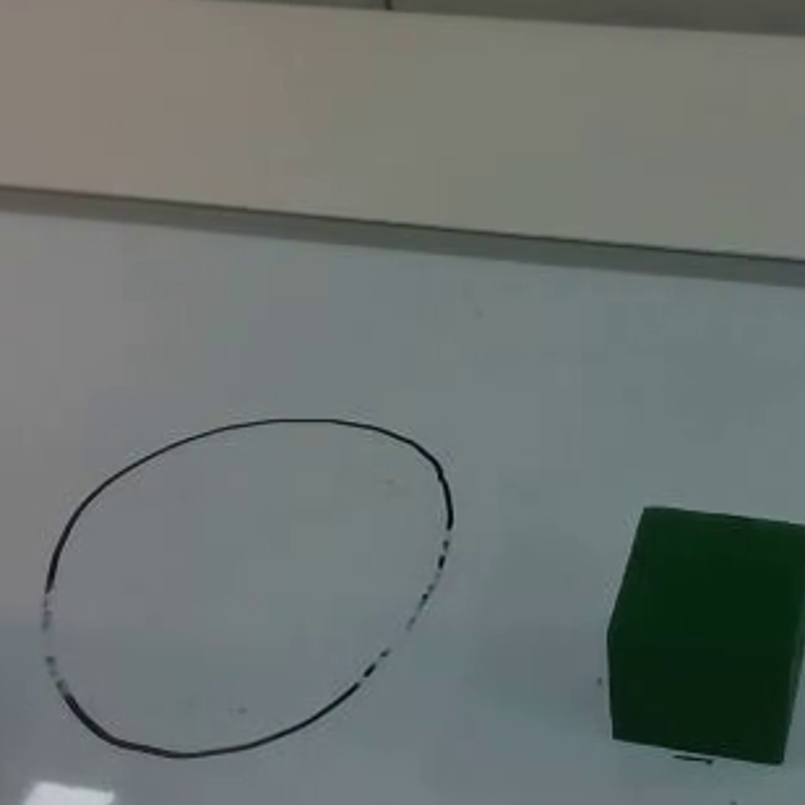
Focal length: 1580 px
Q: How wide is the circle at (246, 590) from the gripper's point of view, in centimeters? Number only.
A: 12.6
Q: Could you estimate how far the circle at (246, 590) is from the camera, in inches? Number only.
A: 19.6
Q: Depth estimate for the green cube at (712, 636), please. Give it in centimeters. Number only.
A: 40.8
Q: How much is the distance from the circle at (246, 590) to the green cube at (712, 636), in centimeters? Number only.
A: 16.7
